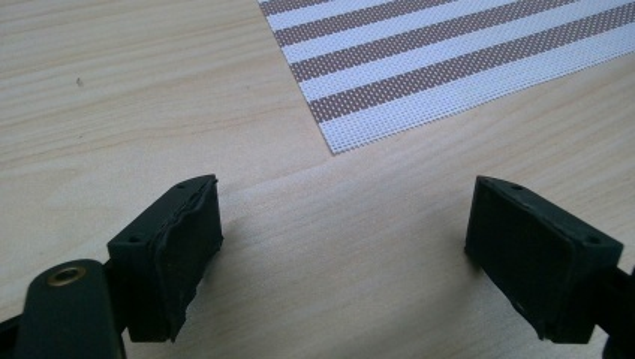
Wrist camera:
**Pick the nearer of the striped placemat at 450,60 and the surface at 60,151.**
surface at 60,151

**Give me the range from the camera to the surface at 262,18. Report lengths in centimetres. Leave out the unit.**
15.4

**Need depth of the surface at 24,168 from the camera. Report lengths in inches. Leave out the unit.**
4.6

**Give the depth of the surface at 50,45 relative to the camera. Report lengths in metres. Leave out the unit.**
0.145

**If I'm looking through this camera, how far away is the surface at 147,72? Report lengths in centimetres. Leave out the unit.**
13.7

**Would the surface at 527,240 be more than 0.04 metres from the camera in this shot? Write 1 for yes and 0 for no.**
1

